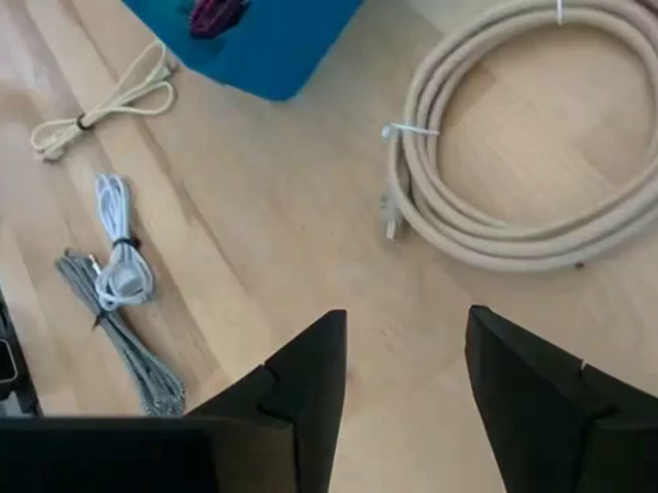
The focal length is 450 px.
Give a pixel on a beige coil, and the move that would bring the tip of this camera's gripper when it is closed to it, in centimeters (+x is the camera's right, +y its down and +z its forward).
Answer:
(565, 137), offset (9.0, -7.0, 8.8)

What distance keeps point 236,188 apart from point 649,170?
230 mm

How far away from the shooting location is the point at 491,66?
21.8cm

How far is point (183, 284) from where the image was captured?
315 millimetres

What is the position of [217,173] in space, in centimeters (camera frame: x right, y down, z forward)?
(-7.6, -5.0, 30.9)

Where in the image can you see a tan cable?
[106, 102]

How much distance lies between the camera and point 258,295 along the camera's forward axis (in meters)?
0.279

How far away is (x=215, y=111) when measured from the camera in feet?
1.038

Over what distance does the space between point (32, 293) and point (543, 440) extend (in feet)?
1.496

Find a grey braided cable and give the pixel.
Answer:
(128,344)

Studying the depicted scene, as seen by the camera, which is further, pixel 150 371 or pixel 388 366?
pixel 150 371

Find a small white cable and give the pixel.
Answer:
(119, 254)

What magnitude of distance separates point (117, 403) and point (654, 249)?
35.4 centimetres

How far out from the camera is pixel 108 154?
37.5 centimetres

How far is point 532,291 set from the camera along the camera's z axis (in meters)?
0.196

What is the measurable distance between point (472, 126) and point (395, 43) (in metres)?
0.070

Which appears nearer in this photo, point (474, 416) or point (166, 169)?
point (474, 416)

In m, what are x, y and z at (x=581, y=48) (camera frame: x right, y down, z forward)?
(0.117, -0.092, 0.196)

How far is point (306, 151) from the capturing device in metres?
0.272

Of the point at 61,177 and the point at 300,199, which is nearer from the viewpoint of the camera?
the point at 300,199

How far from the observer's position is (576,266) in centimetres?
18.8
